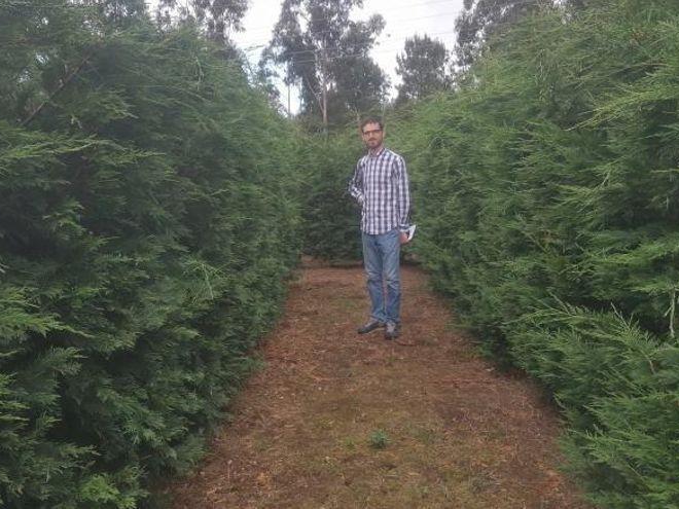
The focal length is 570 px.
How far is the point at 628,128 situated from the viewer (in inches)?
99.5

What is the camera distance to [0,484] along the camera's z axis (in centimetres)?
197

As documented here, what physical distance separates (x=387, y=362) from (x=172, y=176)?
8.38ft

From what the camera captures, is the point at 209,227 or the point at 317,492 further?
the point at 209,227

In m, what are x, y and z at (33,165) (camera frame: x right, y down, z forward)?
(-1.19, -0.35, 2.19)

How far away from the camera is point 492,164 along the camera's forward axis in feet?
14.7

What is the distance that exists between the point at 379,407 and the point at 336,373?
0.80 m

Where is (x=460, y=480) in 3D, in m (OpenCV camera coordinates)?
(0.65, 1.22, 3.07)

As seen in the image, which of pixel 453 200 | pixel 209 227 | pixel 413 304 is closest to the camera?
pixel 209 227

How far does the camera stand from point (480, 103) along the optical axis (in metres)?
4.83

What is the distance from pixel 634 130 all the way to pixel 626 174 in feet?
0.63

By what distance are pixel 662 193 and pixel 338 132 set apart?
39.2 ft

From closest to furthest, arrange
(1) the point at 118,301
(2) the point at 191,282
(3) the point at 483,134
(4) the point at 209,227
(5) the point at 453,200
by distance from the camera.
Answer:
(1) the point at 118,301 → (2) the point at 191,282 → (4) the point at 209,227 → (3) the point at 483,134 → (5) the point at 453,200

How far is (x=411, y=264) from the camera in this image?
1093cm

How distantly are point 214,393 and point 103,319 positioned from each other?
1.42m

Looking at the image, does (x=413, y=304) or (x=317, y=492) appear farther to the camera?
(x=413, y=304)

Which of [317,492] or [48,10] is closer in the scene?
[48,10]

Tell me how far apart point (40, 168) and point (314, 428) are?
7.64 ft

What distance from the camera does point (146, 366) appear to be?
109 inches

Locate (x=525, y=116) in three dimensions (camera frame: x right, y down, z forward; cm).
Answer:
(132, -98, 403)

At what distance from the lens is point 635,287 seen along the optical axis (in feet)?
7.83

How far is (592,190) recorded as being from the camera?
8.68ft

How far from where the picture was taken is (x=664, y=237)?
2304 mm
